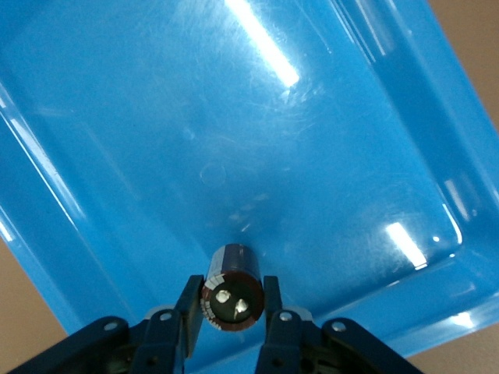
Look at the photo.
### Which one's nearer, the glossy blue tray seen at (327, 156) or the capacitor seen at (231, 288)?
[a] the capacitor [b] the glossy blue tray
a

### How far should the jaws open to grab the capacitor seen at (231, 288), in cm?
2.9 cm

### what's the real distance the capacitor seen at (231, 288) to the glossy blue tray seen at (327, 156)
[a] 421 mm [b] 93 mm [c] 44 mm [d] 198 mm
b

